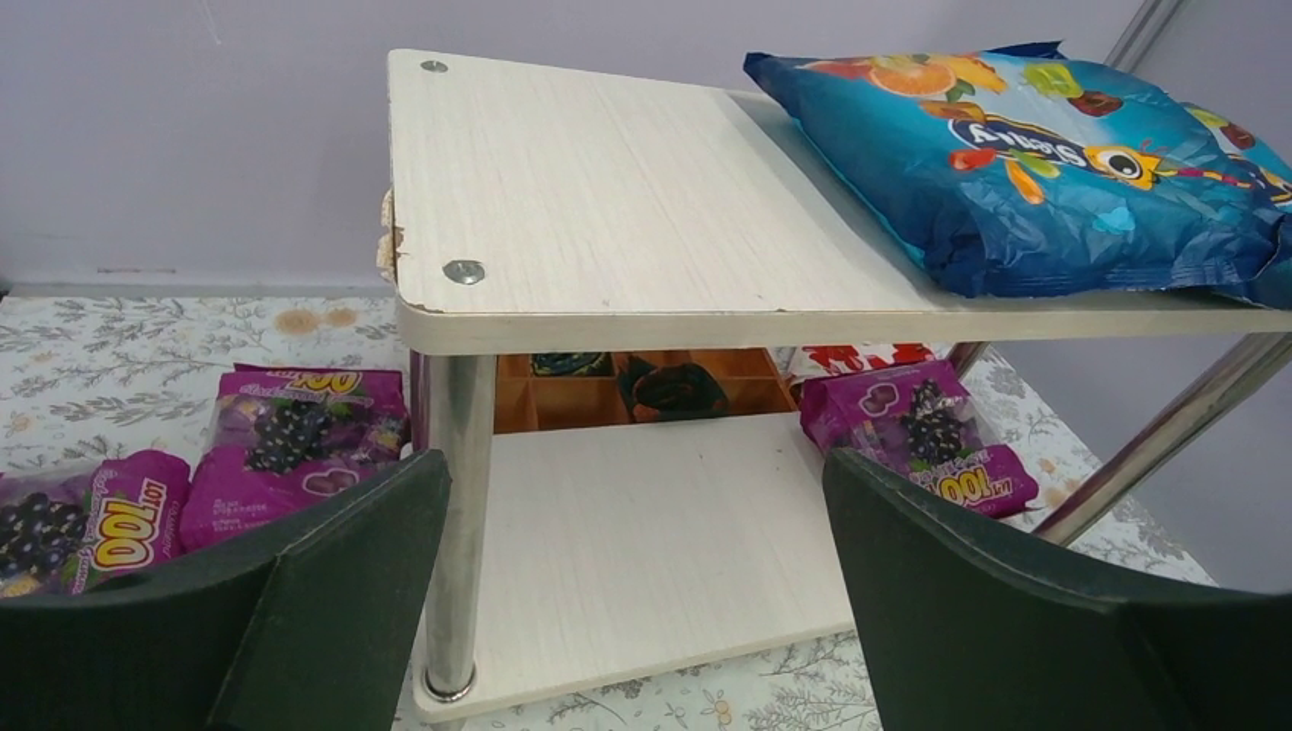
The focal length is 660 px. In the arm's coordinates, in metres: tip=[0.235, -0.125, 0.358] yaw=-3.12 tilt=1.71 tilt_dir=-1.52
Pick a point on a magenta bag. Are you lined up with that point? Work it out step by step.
Magenta bag: at (895, 411)
Where the gripper would land if lowered straight down: (635, 467)
Offset right in the image ≈ 0.259 m
Offset up in the image ≈ 0.280 m
Image right, in the arm's axes = (cos(yaw), sin(yaw)) = (cos(-3.12), sin(-3.12)) = (-1.000, -0.022)
Image up, in the arm's axes = (-sin(yaw), cos(yaw)) = (0.022, -1.000)
Move = offset right × image right + offset up × image up = 0.259 × (-1.000, -0.022) + 0.280 × (0.022, -1.000) = (-0.253, -0.286) m
New position = tip + move = (0.235, -0.125) + (-0.253, -0.286) = (-0.018, -0.411) m
Distance to move = √((-0.253)² + (-0.286)²) = 0.382 m
Lined up (within 0.02 m)? 0.382 ≥ 0.02, so no
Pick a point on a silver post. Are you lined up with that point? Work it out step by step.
Silver post: at (1257, 357)
Where the gripper would land if lowered straight down: (635, 467)
Offset right in the image ≈ 0.379 m
Offset up in the image ≈ 0.190 m
Image right, in the arm's axes = (cos(yaw), sin(yaw)) = (cos(-3.12), sin(-3.12)) = (-1.000, -0.022)
Image up, in the arm's axes = (-sin(yaw), cos(yaw)) = (0.022, -1.000)
Move = offset right × image right + offset up × image up = 0.379 × (-1.000, -0.022) + 0.190 × (0.022, -1.000) = (-0.375, -0.198) m
New position = tip + move = (0.235, -0.125) + (-0.375, -0.198) = (-0.140, -0.323) m
Distance to move = √((-0.375)² + (-0.198)²) = 0.424 m
Lined up (within 0.02 m)? 0.424 ≥ 0.02, so no
